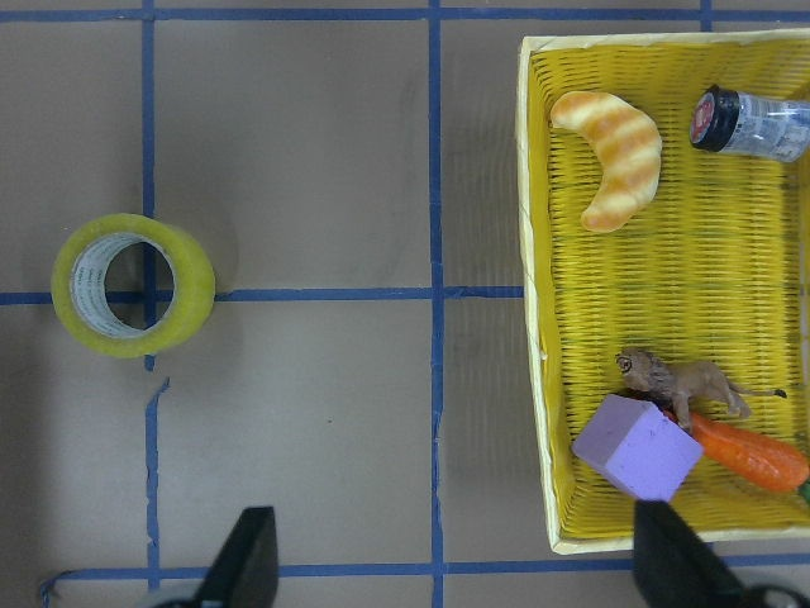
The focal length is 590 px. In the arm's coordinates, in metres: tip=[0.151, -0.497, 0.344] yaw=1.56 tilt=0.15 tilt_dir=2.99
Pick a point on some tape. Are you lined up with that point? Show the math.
Tape: at (94, 246)
Spot straight below the gripper: (418, 393)
Gap right in the picture: about -0.246 m
Gap up in the picture: about 0.123 m
Picture right, in the arm's axes = (cos(yaw), sin(yaw)) = (cos(1.56), sin(1.56)) = (0.011, 1.000)
Picture up, in the arm's axes = (-sin(yaw), cos(yaw)) = (-1.000, 0.011)
Move = gap right * picture right + gap up * picture up = -0.246 * (0.011, 1.000) + 0.123 * (-1.000, 0.011) = (-0.126, -0.245) m
Goal = tip + move = (0.151, -0.497) + (-0.126, -0.245) = (0.025, -0.742) m
Length of the move = sqrt((-0.126)^2 + (-0.245)^2) = 0.276 m
Lined up (within 0.02 m)? 0.276 >= 0.02, so no
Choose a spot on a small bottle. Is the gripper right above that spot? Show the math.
Small bottle: at (732, 120)
Spot straight below the gripper: (418, 393)
Gap right in the picture: about 0.245 m
Gap up in the picture: about 0.206 m
Picture right, in the arm's axes = (cos(yaw), sin(yaw)) = (cos(1.56), sin(1.56)) = (0.011, 1.000)
Picture up, in the arm's axes = (-sin(yaw), cos(yaw)) = (-1.000, 0.011)
Move = gap right * picture right + gap up * picture up = 0.245 * (0.011, 1.000) + 0.206 * (-1.000, 0.011) = (-0.203, 0.247) m
Goal = tip + move = (0.151, -0.497) + (-0.203, 0.247) = (-0.052, -0.250) m
Length of the move = sqrt((-0.203)^2 + 0.247^2) = 0.320 m
Lined up (within 0.02 m)? 0.320 >= 0.02, so no
